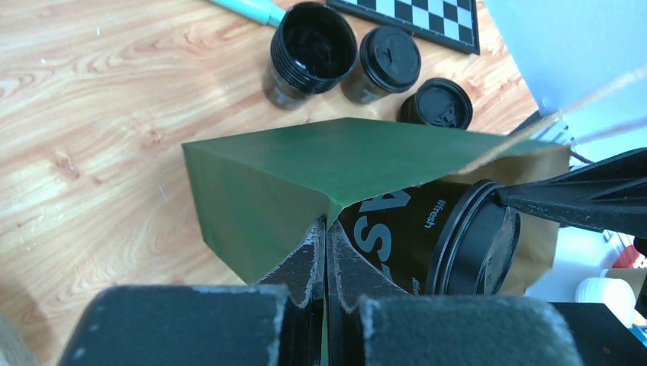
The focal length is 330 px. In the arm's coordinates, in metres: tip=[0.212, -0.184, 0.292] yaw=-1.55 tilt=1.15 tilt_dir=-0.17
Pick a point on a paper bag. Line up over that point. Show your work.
Paper bag: at (277, 177)
Going straight down, the gripper lands at: (235, 245)
Error right in the picture ≈ -0.016 m (as if seen from straight overhead; perspective puts the point's pixel right of the landing spot)
Error up in the picture ≈ 0.026 m
Picture right, in the arm's axes = (cos(yaw), sin(yaw)) = (cos(-1.55), sin(-1.55)) = (0.021, -1.000)
Picture up, in the arm's axes = (-sin(yaw), cos(yaw)) = (1.000, 0.021)
Move = error right * picture right + error up * picture up = -0.016 * (0.021, -1.000) + 0.026 * (1.000, 0.021) = (0.026, 0.017) m
Goal = tip + move = (0.212, -0.184) + (0.026, 0.017) = (0.238, -0.167) m
Length of the move = sqrt(0.026^2 + 0.017^2) = 0.031 m
Lined up before moving (within 0.02 m)? 0.031 >= 0.02, so no
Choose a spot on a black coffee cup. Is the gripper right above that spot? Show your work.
Black coffee cup: at (313, 46)
Going straight down, the gripper lands at: (235, 245)
Error right in the picture ≈ 0.063 m
Error up in the picture ≈ 0.240 m
Picture right, in the arm's axes = (cos(yaw), sin(yaw)) = (cos(-1.55), sin(-1.55)) = (0.021, -1.000)
Picture up, in the arm's axes = (-sin(yaw), cos(yaw)) = (1.000, 0.021)
Move = error right * picture right + error up * picture up = 0.063 * (0.021, -1.000) + 0.240 * (1.000, 0.021) = (0.241, -0.058) m
Goal = tip + move = (0.212, -0.184) + (0.241, -0.058) = (0.453, -0.242) m
Length of the move = sqrt(0.241^2 + (-0.058)^2) = 0.248 m
Lined up (within 0.02 m)? 0.248 >= 0.02, so no
